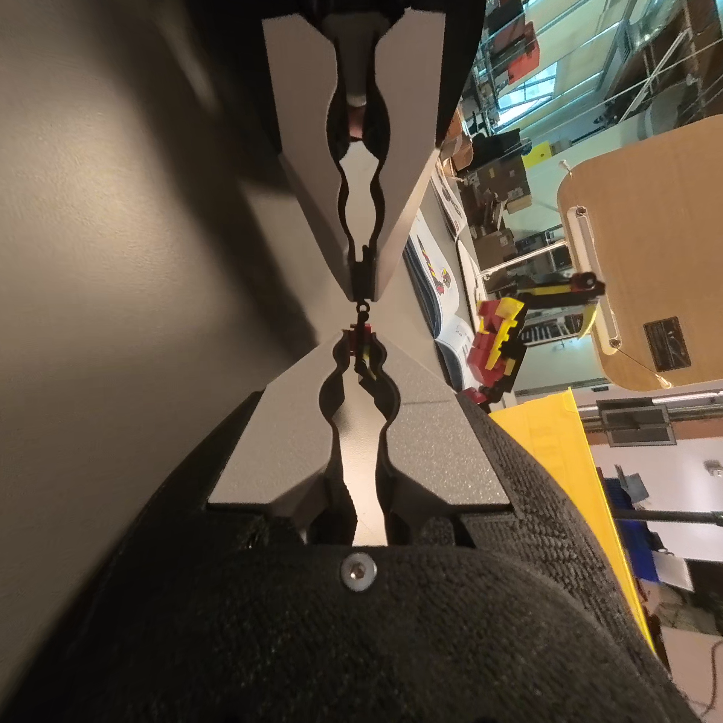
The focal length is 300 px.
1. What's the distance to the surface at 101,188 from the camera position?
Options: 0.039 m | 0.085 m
0.085 m
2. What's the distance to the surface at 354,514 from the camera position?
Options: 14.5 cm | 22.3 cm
14.5 cm
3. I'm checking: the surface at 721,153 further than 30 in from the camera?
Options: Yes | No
No
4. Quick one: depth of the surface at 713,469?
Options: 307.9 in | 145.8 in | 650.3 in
145.8 in
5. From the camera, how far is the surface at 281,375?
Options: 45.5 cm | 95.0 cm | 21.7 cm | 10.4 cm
10.4 cm
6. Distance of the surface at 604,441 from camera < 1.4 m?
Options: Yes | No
No
